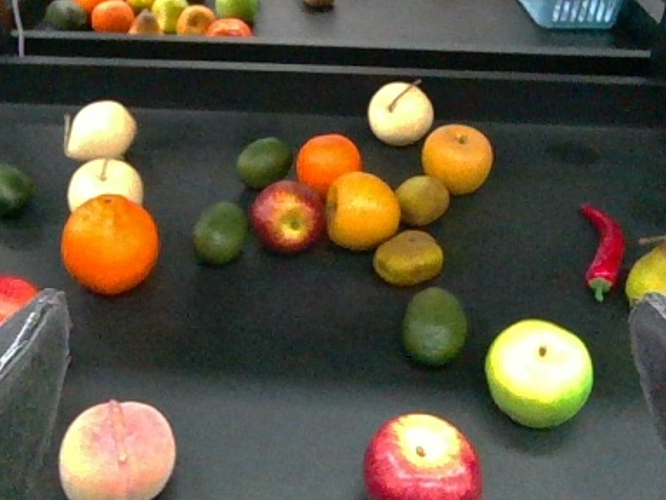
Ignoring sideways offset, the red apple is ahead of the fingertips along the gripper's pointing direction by 219 millimeters.
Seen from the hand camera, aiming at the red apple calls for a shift down.
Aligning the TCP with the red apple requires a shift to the right.
